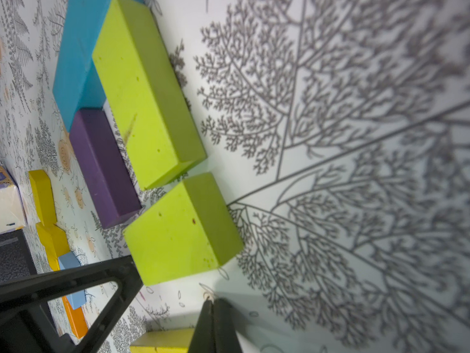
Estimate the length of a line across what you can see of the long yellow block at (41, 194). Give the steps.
Real size ≈ 6.3 cm
Edge pixels: (37, 170), (48, 223)
Apparent size = √((48 - 37)² + (223 - 170)²) = 54 px
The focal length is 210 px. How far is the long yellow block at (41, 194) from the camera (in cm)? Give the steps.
Depth = focal length · real size / apparent size = 210 · 6.3 / 54 = 24.5 cm
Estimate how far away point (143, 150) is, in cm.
8.1
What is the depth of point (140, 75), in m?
0.072
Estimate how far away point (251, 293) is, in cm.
8.2
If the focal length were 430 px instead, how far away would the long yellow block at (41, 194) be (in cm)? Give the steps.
Depth = focal length · real size / apparent size = 430 · 6.3 / 54 = 50.2 cm
